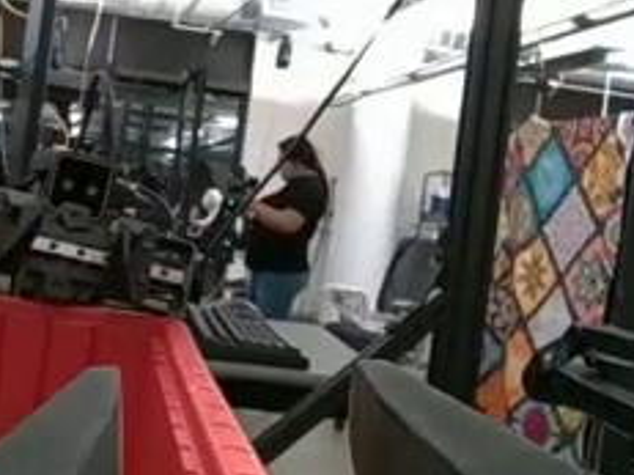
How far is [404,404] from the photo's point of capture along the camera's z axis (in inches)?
3.72

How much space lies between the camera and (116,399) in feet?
0.319

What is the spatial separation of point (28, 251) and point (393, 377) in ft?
1.721

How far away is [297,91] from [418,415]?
5839 millimetres

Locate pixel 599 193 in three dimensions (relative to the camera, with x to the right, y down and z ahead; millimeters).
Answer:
(1089, -174, 3778)

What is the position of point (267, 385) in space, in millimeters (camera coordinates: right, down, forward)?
(-73, 206, 1245)

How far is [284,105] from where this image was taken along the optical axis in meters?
5.833

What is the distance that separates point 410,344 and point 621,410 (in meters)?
0.260

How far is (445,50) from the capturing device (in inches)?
213.28

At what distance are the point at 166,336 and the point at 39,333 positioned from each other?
10.9 cm

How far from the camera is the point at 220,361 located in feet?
4.149

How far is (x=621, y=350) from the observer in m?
1.024

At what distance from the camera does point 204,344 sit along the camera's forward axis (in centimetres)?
125.4

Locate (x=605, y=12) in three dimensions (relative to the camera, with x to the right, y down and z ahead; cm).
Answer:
(142.1, -114.0, 482.6)

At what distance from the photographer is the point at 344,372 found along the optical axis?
32.28 inches

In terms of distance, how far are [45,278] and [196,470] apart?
32.2 centimetres

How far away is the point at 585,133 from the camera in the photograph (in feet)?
12.538
